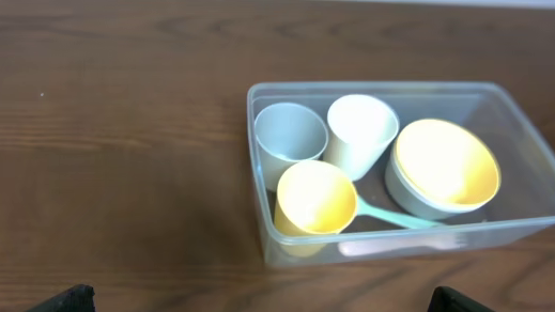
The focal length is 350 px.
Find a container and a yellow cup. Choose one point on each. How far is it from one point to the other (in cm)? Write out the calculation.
Container: at (538, 201), depth ≈ 36.4 cm
Yellow cup: at (317, 206), depth ≈ 34.6 cm
Difference across the image ≈ 23.9 cm
Depth difference = 36.4 - 34.6 = 1.8 cm
Distance = sqrt(difference across the image^2 + depth difference^2) = sqrt(23.9^2 + 1.8^2) = 24.0 cm
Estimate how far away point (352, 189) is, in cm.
32.5
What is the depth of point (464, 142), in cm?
40.7
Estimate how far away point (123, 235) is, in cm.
36.8
